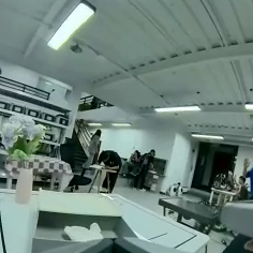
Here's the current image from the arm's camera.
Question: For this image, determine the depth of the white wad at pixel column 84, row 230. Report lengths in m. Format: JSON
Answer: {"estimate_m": 0.34}

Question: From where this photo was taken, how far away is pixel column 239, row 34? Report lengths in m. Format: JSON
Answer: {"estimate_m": 1.83}

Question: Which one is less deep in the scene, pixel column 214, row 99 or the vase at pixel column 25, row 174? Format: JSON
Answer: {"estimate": "vase at pixel column 25, row 174"}

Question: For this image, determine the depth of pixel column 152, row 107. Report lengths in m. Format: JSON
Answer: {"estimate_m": 4.86}

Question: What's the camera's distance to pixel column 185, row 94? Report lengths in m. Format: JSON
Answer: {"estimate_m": 3.85}

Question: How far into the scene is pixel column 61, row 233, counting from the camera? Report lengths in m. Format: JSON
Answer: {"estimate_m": 0.32}

